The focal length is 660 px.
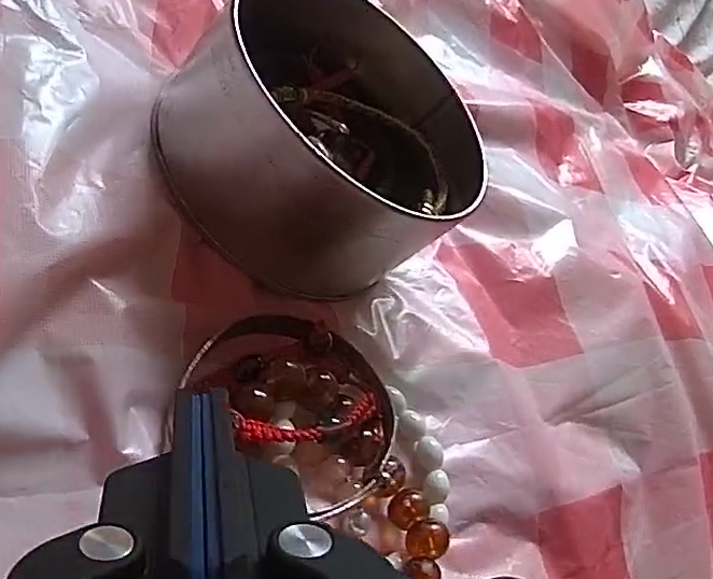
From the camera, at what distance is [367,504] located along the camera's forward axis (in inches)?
6.71

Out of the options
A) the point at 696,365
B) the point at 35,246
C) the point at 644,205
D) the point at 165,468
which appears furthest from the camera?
the point at 644,205

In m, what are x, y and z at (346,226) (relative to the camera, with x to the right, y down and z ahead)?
(-0.003, -0.016, 0.174)

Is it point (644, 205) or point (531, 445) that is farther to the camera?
point (644, 205)

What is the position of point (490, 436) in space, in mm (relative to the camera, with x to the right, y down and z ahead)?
(45, 47, 210)

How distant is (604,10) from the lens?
47.5cm

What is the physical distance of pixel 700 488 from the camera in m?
0.254

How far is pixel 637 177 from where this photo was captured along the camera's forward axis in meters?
0.426

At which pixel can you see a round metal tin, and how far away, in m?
[301,145], 0.158 m

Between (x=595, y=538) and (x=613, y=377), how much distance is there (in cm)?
7.1

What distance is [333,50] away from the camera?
22.7cm

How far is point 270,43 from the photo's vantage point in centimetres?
20.9

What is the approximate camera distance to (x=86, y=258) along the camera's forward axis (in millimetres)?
147

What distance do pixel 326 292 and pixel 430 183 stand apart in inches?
2.27

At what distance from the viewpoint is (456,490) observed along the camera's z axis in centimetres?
19.4

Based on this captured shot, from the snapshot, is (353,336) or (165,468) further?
(353,336)

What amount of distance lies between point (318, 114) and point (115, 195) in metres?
0.088

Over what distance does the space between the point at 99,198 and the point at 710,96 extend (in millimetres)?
715
